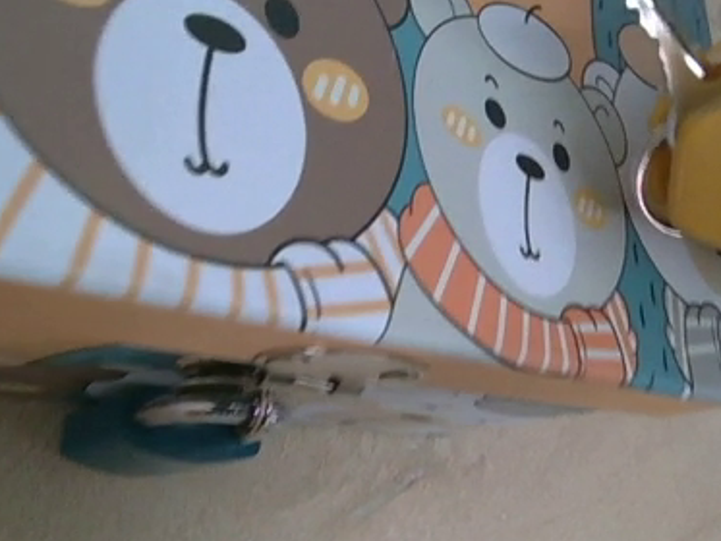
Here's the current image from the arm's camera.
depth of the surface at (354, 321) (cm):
7.7
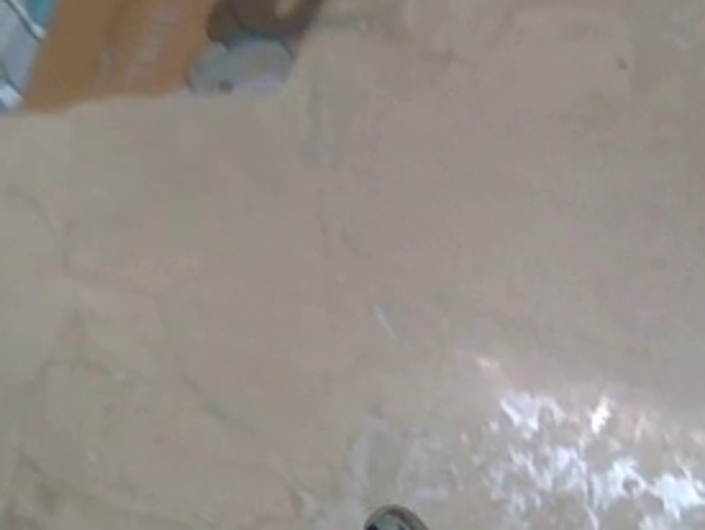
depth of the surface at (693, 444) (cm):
19.4
